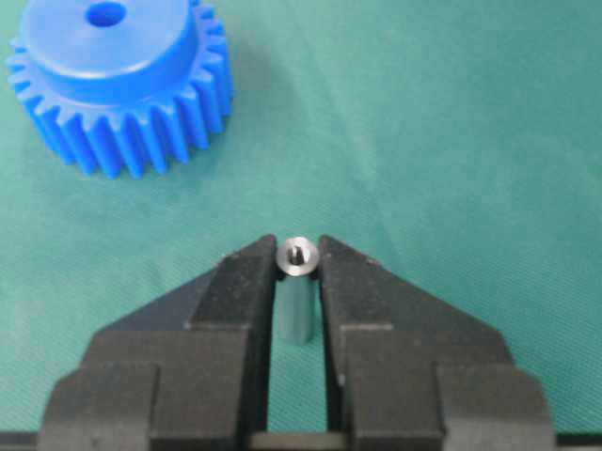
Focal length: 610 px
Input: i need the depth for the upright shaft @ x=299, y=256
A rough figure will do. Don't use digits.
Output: fifteen centimetres
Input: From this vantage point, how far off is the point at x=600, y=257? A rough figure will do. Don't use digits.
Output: twenty-one centimetres
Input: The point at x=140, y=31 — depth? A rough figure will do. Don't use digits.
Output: twenty-one centimetres
